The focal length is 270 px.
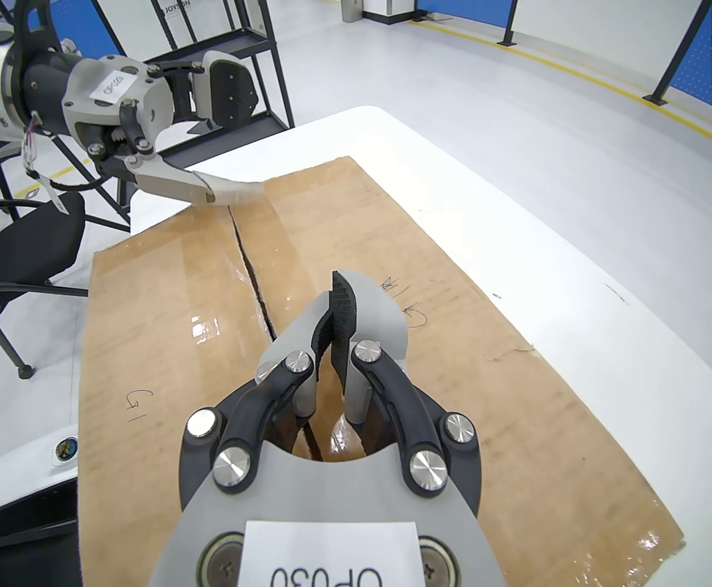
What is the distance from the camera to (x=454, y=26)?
2.70 meters

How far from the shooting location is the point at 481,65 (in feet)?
6.81

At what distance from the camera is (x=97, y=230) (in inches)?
58.62

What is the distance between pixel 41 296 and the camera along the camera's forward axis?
1.28m

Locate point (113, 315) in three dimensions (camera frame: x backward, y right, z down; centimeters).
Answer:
(-18.0, -15.1, 1.7)

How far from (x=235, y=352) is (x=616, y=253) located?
1.53 meters

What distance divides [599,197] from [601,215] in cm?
13.1

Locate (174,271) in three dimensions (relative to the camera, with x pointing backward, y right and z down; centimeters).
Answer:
(-19.4, -11.8, -1.3)

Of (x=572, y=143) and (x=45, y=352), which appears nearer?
(x=45, y=352)

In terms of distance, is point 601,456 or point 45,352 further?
point 45,352

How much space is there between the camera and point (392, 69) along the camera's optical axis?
7.335 ft

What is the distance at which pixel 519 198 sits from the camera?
124.9cm

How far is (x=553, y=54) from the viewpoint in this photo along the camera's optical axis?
205.3 centimetres

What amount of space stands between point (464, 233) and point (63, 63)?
0.44 m

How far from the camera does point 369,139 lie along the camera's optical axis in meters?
0.54

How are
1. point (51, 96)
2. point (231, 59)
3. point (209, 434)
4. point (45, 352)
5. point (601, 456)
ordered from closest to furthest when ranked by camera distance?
point (209, 434) < point (601, 456) < point (51, 96) < point (231, 59) < point (45, 352)

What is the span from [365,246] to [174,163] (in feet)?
4.52

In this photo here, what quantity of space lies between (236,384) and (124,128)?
17.9cm

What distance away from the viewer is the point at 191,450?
0.214ft

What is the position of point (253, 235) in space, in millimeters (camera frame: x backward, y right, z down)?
(-205, -65, -41)

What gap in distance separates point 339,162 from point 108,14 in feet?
12.83

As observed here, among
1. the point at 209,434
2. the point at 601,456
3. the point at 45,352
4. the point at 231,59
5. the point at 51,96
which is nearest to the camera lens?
the point at 209,434
